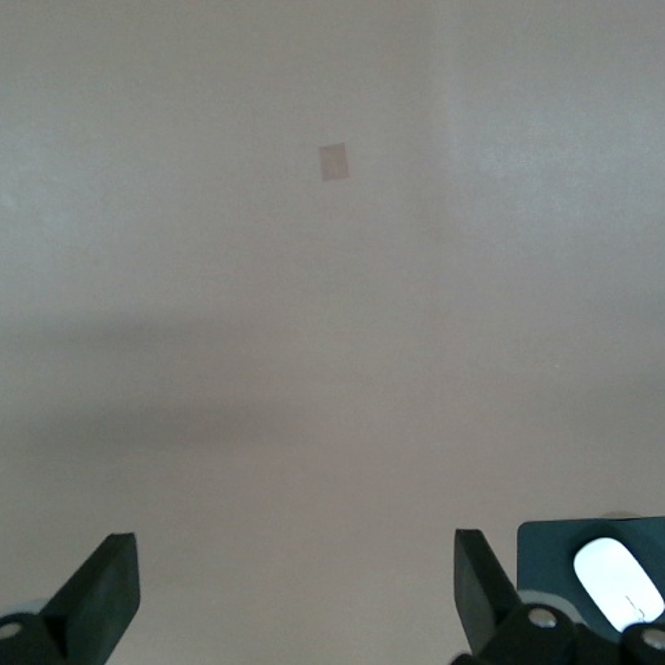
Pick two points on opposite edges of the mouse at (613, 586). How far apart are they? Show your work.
True span: about 5.6 cm
Endpoints: (594, 601), (640, 567)
Apparent span = sqrt((640 - 594)^2 + (601 - 567)^2) = 57 px
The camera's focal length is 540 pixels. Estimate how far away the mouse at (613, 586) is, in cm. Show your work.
Distance from the camera = focal length * true span / apparent span = 540 * 5.6 / 57 = 53.1 cm
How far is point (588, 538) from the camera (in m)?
0.536
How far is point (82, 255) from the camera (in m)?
0.492
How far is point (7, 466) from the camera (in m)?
0.527
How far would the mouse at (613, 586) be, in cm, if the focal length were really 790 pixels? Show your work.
Distance from the camera = focal length * true span / apparent span = 790 * 5.6 / 57 = 77.6 cm
